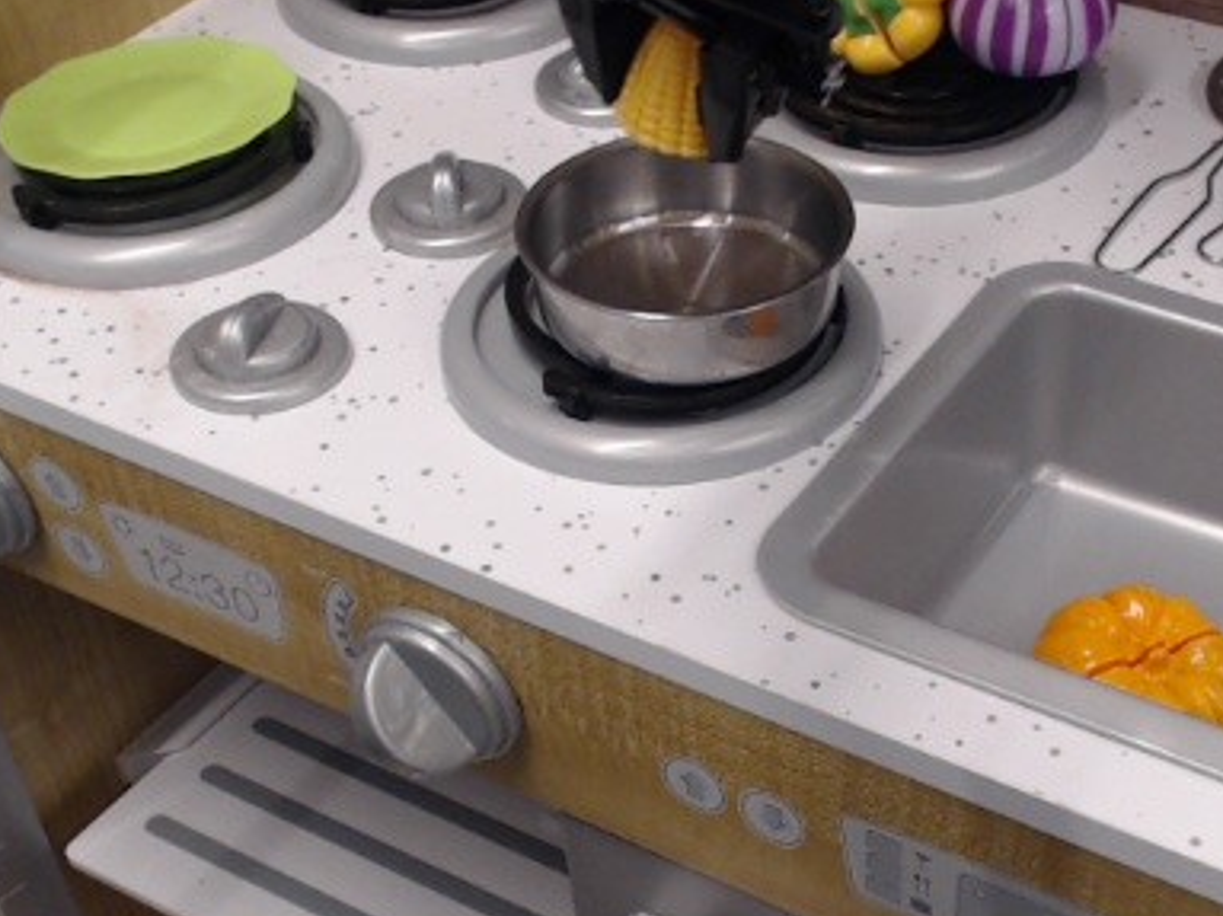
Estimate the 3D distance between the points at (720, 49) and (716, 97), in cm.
1.8
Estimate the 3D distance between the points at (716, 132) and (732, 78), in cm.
3.1
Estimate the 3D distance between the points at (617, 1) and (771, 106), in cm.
5.2
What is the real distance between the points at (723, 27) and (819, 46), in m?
0.03
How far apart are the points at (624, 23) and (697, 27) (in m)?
0.04
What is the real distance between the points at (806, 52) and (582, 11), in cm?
6.9
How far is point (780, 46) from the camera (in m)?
0.52
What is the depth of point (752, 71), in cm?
51.3
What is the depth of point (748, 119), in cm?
53.2
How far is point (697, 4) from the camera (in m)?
0.52
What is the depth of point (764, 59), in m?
0.52
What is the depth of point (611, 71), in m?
0.56
